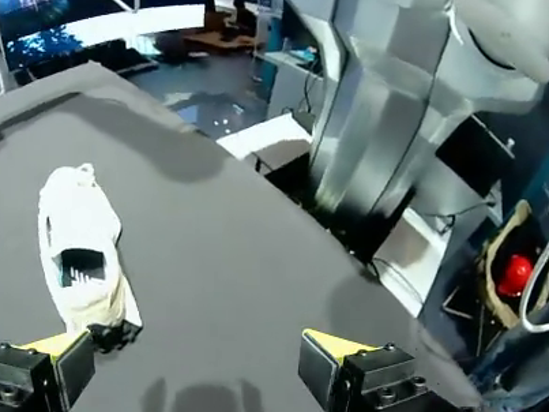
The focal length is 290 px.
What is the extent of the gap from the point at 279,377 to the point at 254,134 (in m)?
0.873

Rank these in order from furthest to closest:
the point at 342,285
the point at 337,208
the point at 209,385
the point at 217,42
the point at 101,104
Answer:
the point at 217,42 > the point at 337,208 > the point at 101,104 > the point at 342,285 > the point at 209,385

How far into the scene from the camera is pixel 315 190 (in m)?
0.855

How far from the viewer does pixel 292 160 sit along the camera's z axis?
0.982 meters

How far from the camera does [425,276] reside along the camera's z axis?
785mm

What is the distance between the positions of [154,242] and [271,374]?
23.9cm

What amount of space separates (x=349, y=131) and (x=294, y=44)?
86.9cm

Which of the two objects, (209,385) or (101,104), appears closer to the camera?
(209,385)

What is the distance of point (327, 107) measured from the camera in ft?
2.518

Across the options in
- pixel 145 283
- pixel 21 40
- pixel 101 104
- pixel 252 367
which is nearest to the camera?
pixel 252 367

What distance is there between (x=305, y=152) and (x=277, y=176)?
17.1 cm

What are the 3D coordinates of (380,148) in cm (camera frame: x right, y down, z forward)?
(26.3, -14.1, 66.2)

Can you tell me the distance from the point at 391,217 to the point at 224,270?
2.216ft

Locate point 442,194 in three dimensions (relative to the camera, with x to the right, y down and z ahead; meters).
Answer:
(0.629, -0.055, 0.942)

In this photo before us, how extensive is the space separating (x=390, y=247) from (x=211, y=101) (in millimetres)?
2070

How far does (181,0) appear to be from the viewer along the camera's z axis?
2134mm

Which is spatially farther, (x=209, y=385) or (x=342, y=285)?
(x=342, y=285)

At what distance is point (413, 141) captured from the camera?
0.640m

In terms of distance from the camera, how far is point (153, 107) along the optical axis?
2.054 feet

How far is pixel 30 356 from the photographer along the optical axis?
1.98 inches

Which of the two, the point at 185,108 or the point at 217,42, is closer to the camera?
the point at 185,108

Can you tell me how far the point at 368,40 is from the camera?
0.434 meters

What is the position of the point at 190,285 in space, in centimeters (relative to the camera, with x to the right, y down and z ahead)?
(-10.7, 10.3, 35.0)
